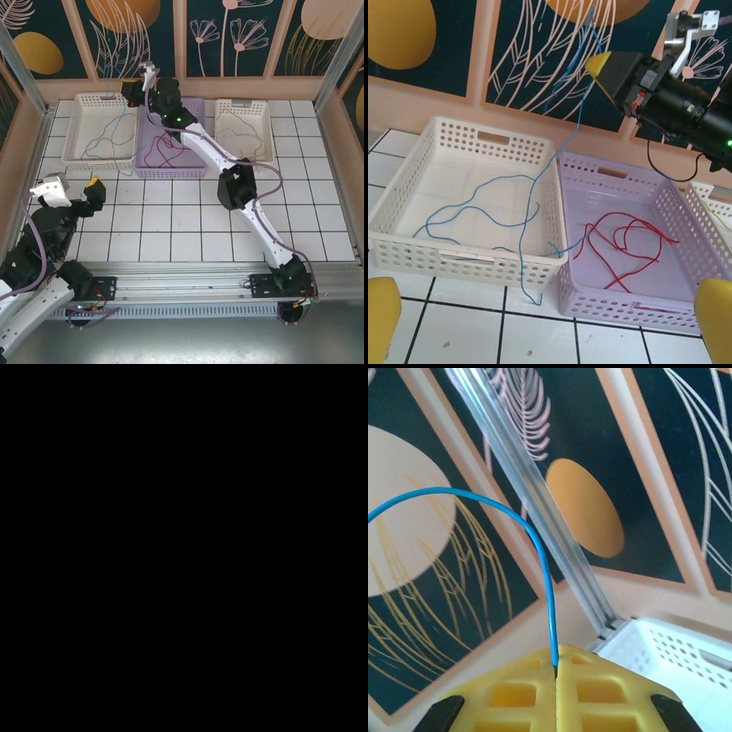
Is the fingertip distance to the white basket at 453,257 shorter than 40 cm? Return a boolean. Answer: True
